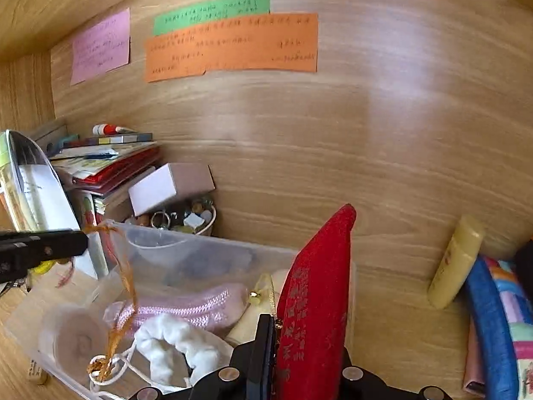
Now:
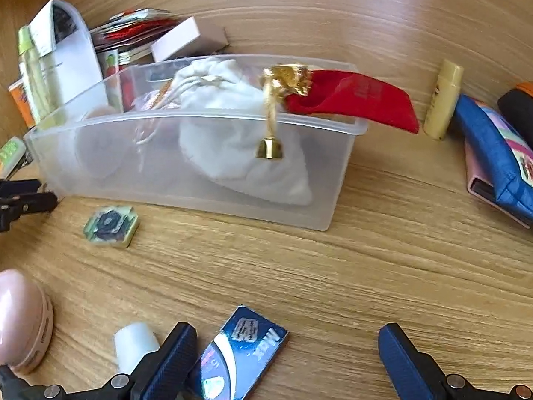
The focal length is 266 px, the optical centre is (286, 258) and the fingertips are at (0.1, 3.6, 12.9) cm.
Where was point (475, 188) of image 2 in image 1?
[471, 387]
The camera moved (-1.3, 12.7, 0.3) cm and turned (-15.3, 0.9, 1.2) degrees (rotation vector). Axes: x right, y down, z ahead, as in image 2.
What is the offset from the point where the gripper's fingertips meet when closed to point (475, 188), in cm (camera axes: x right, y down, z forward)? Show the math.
In image 1: (471, 387)
Lens distortion: too large to triangulate
Estimated depth: about 19.5 cm
Right of the camera: about 17.7 cm
Down from the camera: about -6.6 cm
Offset = (right, down, depth) - fingertips = (17.7, -6.6, 19.5) - (0.1, 3.6, 12.9) = (17.6, -10.2, 6.6) cm
Between the fingers? no
